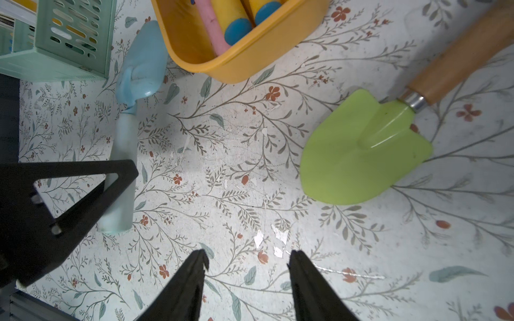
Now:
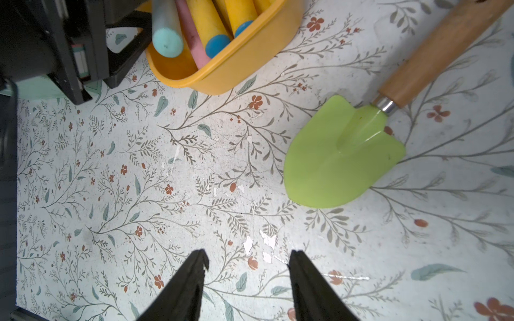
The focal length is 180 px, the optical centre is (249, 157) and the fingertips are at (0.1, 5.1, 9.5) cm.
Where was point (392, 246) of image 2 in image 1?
[411, 246]
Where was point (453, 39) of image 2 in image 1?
[496, 33]
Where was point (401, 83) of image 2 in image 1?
[434, 79]
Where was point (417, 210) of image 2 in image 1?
[440, 211]
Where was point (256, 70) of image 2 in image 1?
[275, 60]
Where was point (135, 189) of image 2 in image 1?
[141, 177]
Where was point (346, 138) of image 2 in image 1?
[368, 134]
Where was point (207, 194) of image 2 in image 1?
[218, 185]
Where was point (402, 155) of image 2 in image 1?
[429, 154]
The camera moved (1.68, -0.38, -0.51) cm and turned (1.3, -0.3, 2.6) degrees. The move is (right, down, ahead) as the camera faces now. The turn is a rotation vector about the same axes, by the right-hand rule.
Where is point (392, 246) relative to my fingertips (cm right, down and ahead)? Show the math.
Same point in image 1: (411, 246)
Lens distortion: small
Without the rotation = (411, 246) rotated by (-1.3, 0.3, -2.6) degrees = (419, 244)
Shift in x = 419 - 392 = 27 px
Pixels from centre = 419 - 249 = 170 px
Depth = (focal length * move right - pixels from centre * move ahead) / shift = (180 * 1.68 - 170 * (-0.51)) / 27 = (302.4 - (-86.7)) / 27 = 389.1 / 27 = 14.4 cm
Right of the camera ≈ 11.5 cm
Down from the camera ≈ 6.6 cm
From the fingertips = (right, down, depth) - fingertips = (11.5, 6.6, 14.4) - (0.1, 5.1, 9.5) = (11.4, 1.5, 4.9) cm
Between the fingers? no
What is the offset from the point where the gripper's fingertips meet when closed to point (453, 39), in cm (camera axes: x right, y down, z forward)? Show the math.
Same point in image 1: (496, 33)
Lens distortion: small
Without the rotation = (496, 33) rotated by (-1.3, 0.3, -2.6) degrees = (489, 27)
Shift in x = 489 - 453 = 36 px
Pixels from centre = 489 - 249 = 240 px
Depth = (focal length * move right - pixels from centre * move ahead) / shift = (180 * 1.68 - 240 * (-0.51)) / 36 = (302.4 - (-122.4)) / 36 = 424.8 / 36 = 11.8 cm
Right of the camera ≈ 13.4 cm
Down from the camera ≈ -7.2 cm
From the fingertips = (right, down, depth) - fingertips = (13.4, -7.2, 11.8) - (0.1, 5.1, 9.5) = (13.3, -12.3, 2.3) cm
Between the fingers? no
